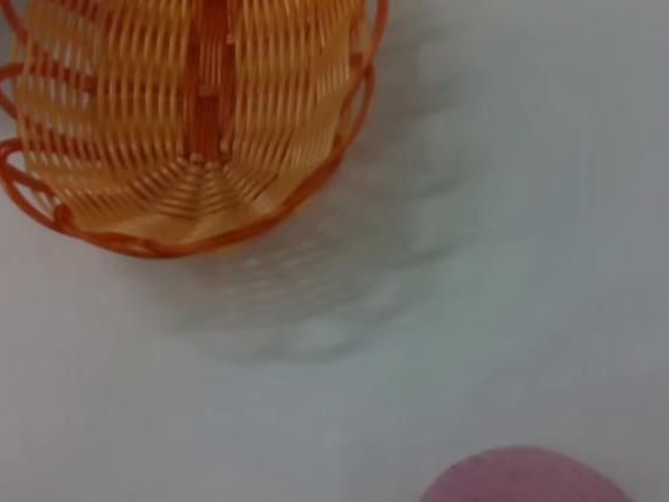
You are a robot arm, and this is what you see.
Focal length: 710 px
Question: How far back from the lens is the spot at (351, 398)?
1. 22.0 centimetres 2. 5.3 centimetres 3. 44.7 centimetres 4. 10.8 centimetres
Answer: 1. 22.0 centimetres

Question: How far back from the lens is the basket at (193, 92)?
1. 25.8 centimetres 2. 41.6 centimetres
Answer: 1. 25.8 centimetres

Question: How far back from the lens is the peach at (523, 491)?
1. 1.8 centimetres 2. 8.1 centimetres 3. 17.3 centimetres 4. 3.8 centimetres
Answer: 3. 17.3 centimetres

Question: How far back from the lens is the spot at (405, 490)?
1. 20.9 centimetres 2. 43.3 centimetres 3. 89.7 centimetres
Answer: 1. 20.9 centimetres

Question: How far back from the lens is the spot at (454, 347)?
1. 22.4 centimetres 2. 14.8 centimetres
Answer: 1. 22.4 centimetres

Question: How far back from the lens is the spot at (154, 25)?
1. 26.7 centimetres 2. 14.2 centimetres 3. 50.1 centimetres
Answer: 1. 26.7 centimetres

